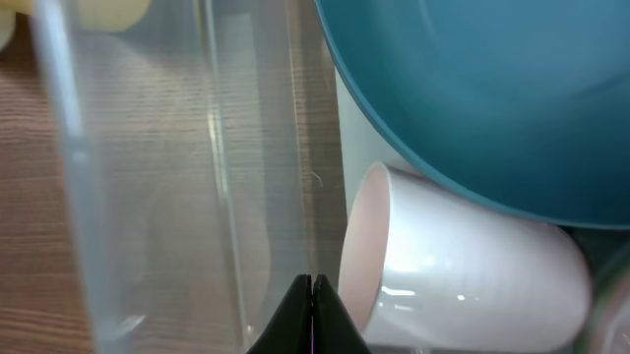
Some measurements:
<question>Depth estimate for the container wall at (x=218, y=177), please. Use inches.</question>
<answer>7.6</answer>
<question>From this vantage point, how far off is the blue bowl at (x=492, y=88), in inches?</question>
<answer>5.9</answer>
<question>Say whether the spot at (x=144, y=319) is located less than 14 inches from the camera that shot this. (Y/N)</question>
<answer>Y</answer>
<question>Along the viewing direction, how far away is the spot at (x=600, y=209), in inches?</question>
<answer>4.3</answer>
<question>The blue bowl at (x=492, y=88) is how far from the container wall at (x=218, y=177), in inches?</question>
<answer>6.1</answer>
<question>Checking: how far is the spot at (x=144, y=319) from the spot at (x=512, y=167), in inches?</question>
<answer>9.2</answer>
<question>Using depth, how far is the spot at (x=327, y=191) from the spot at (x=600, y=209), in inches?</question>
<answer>4.7</answer>
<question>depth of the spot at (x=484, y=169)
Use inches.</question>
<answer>5.0</answer>
